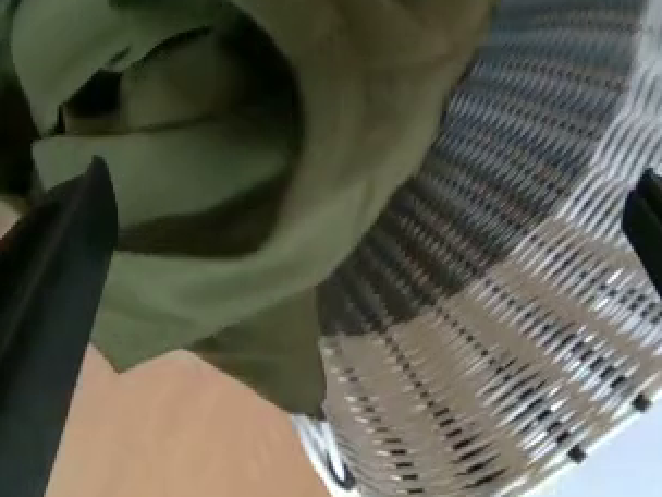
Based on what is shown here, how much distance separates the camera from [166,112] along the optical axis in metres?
0.180

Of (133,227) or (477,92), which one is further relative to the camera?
(477,92)

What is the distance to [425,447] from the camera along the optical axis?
37.3cm

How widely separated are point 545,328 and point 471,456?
9.0 cm

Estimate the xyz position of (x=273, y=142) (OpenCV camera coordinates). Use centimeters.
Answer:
(-1.5, -2.7, 17.9)

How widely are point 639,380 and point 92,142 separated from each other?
292 mm

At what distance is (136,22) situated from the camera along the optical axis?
176mm

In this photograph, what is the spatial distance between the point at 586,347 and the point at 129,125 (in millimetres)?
293

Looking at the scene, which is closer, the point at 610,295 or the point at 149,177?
the point at 149,177

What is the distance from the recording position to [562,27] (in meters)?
0.489

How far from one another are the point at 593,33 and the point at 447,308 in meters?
0.207

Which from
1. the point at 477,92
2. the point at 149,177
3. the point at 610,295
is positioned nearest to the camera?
the point at 149,177

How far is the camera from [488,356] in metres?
0.415

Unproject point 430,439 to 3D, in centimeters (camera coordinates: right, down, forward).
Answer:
(5.2, 10.0, 38.0)

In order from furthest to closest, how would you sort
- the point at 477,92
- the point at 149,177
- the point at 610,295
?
the point at 477,92
the point at 610,295
the point at 149,177

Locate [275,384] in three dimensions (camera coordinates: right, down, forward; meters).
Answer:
(-0.020, 0.049, 0.257)

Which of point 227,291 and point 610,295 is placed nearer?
point 227,291

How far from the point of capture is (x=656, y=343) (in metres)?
0.363

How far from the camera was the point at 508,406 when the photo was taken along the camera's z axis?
1.269 feet

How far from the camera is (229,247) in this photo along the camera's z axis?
189mm

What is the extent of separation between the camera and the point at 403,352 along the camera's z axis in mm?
432

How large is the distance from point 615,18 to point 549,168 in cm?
10.3

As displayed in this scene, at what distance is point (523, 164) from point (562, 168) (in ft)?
0.104
